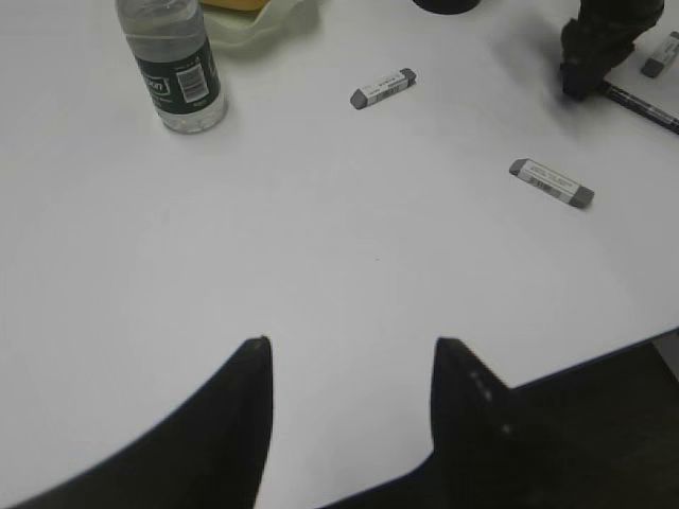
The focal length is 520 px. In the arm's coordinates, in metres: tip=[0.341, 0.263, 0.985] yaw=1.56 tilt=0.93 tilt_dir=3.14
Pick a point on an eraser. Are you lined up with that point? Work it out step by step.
Eraser: at (538, 175)
Spot straight below the gripper: (344, 492)
Error right in the image ≈ 0.153 m
Error up in the image ≈ 0.228 m
Image right, in the arm's axes = (cos(yaw), sin(yaw)) = (cos(1.56), sin(1.56)) = (0.011, 1.000)
Image up, in the arm's axes = (-sin(yaw), cos(yaw)) = (-1.000, 0.011)
Move = error right × image right + error up × image up = 0.153 × (0.011, 1.000) + 0.228 × (-1.000, 0.011) = (-0.226, 0.156) m
New position = tip + move = (0.341, 0.263) + (-0.226, 0.156) = (0.115, 0.419) m
Length of the move = √((-0.226)² + 0.156²) = 0.275 m
Lined up (within 0.02 m)? 0.275 ≥ 0.02, so no
